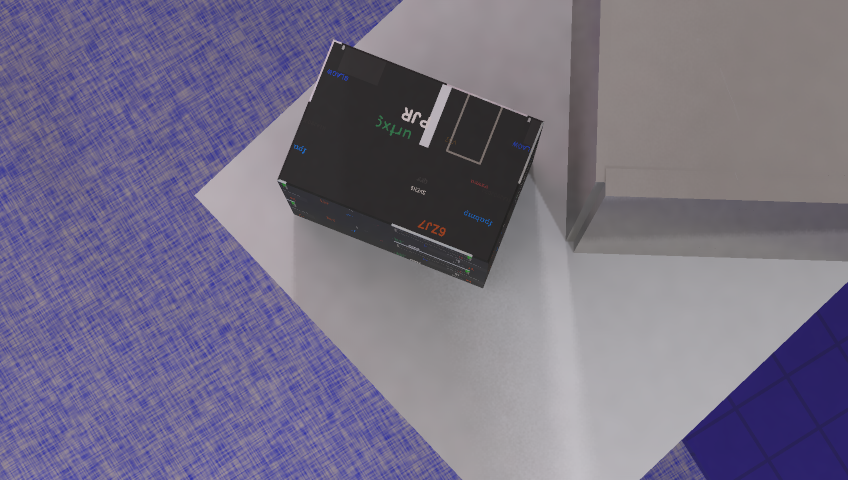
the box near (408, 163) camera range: 1.25 m
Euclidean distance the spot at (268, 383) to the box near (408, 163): 0.90 m
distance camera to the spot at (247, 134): 2.16 m
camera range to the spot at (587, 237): 1.32 m
